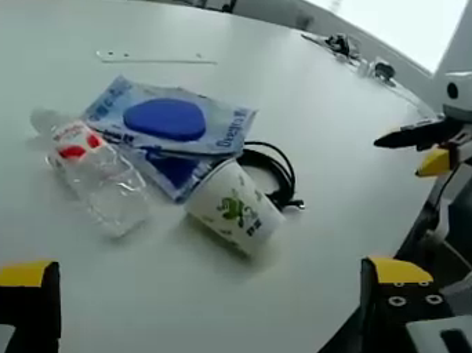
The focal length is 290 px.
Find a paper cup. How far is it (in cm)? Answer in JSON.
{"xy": [227, 202], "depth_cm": 26.4}
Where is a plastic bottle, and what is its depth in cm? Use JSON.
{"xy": [108, 184], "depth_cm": 24.9}
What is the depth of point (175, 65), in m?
0.616
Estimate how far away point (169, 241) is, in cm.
26.8
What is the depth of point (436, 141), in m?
0.331
